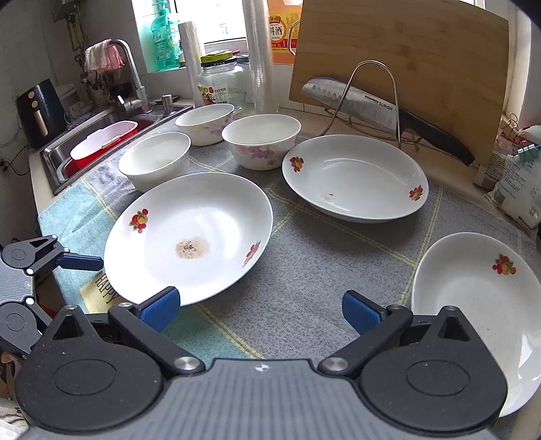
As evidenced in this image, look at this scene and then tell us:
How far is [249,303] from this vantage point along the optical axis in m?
0.212

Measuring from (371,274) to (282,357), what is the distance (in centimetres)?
11.2

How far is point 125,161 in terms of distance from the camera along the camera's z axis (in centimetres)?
32.3

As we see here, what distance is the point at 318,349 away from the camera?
177 millimetres

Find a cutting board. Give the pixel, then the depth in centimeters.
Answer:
[406, 54], 25.5 centimeters

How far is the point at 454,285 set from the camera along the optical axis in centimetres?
19.2

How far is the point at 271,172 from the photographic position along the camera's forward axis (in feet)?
1.118

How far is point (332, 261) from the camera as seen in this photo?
0.765 ft

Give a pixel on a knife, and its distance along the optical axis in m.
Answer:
(372, 108), 0.320 m

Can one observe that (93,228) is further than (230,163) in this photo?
No

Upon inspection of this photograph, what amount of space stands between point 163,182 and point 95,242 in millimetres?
125

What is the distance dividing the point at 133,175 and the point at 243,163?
148 mm

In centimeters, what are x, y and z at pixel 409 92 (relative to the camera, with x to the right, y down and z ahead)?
(21.4, -20.3, 28.0)

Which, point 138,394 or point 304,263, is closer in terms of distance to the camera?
point 138,394

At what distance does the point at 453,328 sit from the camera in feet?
0.211

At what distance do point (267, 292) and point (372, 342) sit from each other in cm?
15.9

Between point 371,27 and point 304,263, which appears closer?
point 304,263

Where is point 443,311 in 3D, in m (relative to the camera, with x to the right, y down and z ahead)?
(0.067, 0.029, 0.072)

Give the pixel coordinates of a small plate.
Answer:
(480, 311)

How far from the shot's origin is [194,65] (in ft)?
1.675
